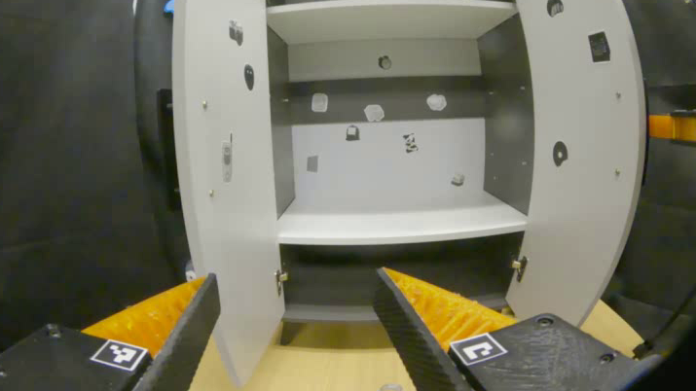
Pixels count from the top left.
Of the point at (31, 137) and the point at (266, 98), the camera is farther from the point at (31, 137).
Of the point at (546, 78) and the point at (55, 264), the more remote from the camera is the point at (55, 264).
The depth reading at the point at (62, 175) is 65.2 cm.
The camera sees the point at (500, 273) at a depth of 62.8 cm.
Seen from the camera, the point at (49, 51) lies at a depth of 50.1 cm.
